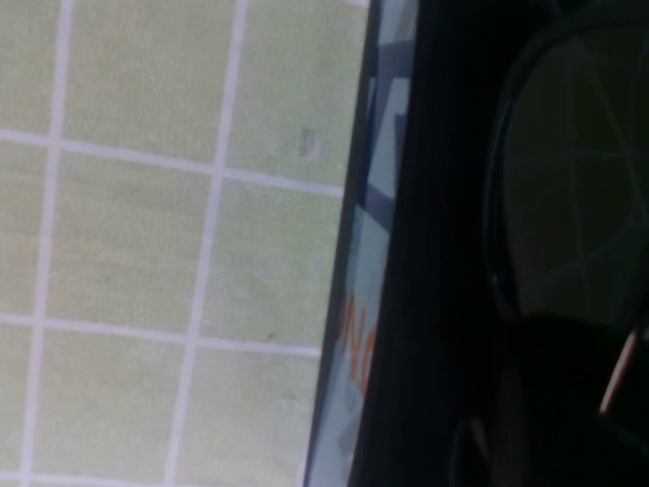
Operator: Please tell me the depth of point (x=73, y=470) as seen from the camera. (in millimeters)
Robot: 181 mm
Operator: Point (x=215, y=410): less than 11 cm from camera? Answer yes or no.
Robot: no
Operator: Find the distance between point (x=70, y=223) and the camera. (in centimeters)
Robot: 16.4 cm
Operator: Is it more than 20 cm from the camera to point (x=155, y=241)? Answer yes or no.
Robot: no
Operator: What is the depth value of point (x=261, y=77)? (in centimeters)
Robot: 16.4 cm
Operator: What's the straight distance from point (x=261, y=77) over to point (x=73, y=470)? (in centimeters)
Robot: 12.5 cm
